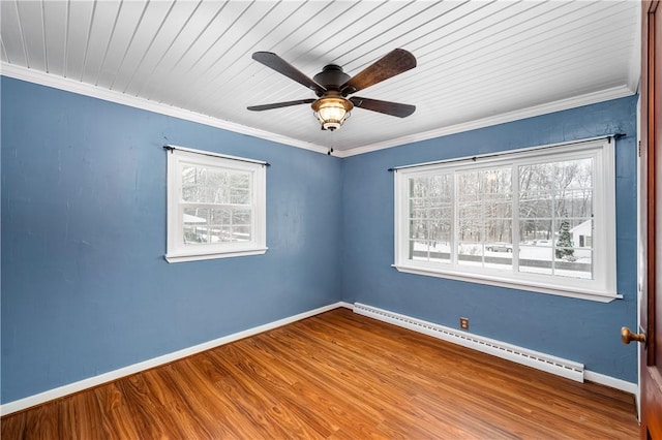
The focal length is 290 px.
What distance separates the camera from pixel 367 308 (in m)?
4.00

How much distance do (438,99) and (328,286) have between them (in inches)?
112

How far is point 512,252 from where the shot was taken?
2.88 metres

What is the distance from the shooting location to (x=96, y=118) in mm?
2342

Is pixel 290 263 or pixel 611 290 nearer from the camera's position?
pixel 611 290

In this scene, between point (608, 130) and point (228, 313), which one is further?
point (228, 313)

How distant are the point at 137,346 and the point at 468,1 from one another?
343cm

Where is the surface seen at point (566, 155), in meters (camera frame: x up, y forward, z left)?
(0.58, 2.56, -2.10)

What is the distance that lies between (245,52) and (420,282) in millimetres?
2974

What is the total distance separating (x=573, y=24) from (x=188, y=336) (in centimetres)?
375

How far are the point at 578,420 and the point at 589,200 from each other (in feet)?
5.59

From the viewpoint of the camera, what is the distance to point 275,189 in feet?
11.9

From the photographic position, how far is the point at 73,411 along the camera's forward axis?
202 cm

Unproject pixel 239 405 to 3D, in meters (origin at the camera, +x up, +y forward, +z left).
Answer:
(-1.36, 2.11, 0.67)

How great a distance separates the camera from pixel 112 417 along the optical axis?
1967 millimetres

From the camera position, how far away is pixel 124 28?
5.32ft

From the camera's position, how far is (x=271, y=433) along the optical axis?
1.84m

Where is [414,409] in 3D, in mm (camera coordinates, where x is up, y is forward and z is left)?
(-1361, 2061, -597)

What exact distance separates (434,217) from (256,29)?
2.75m

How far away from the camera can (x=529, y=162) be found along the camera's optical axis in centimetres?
276

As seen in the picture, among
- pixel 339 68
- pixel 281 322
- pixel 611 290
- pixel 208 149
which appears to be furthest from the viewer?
pixel 281 322

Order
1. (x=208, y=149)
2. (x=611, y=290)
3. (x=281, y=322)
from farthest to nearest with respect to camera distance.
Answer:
(x=281, y=322) → (x=208, y=149) → (x=611, y=290)
